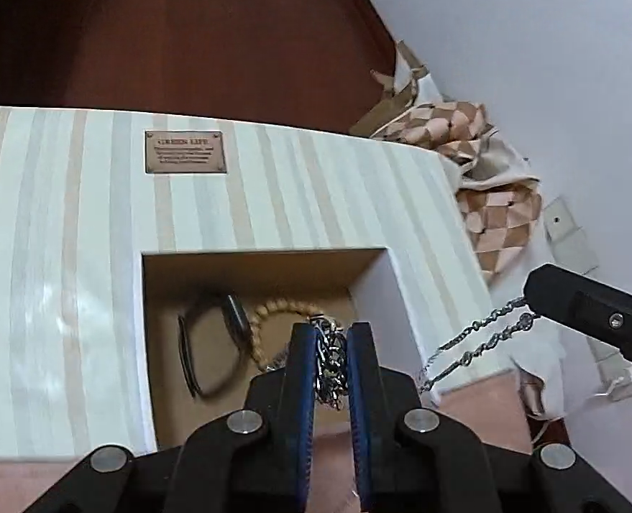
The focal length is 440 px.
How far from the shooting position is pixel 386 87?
0.958m

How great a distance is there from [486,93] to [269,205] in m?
0.834

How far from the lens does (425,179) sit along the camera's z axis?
1.551ft

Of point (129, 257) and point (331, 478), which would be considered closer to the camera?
point (331, 478)

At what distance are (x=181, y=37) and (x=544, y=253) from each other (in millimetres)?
1098

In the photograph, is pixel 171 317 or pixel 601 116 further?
pixel 601 116

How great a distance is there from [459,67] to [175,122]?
926 millimetres

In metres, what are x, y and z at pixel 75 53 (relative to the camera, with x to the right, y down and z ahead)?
(-0.642, -0.521, 0.950)

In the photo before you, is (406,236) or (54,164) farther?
(406,236)

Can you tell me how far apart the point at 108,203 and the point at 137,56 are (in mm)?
898

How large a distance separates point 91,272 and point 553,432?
0.948m

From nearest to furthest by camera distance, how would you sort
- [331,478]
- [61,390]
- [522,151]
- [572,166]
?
[61,390] → [331,478] → [572,166] → [522,151]

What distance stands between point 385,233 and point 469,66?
83.5cm

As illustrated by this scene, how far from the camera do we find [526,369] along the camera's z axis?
2.257 feet

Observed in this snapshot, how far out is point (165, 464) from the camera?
0.241ft

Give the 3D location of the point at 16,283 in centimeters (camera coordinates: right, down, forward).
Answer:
(-22.2, 2.5, 27.3)

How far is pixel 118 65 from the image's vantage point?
3.221 feet

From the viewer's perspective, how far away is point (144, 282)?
0.897ft

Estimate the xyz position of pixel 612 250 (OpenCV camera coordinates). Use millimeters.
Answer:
(565, 0, 706)

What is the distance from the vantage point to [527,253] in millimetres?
834

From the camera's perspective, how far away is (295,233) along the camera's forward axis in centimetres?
38.1

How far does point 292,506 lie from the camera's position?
7.0 cm

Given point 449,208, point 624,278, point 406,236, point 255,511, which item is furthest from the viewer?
point 624,278
